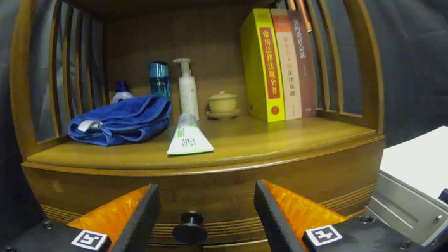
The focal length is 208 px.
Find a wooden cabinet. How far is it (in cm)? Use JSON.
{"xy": [201, 60], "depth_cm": 53.3}
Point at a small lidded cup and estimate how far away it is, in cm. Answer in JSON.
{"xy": [222, 104], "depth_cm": 48.6}
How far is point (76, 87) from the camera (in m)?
0.449
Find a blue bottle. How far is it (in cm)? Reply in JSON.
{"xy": [159, 80], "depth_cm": 50.4}
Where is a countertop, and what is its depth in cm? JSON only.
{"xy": [302, 138], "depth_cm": 25.6}
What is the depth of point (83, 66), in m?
0.487
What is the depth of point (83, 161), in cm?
23.3
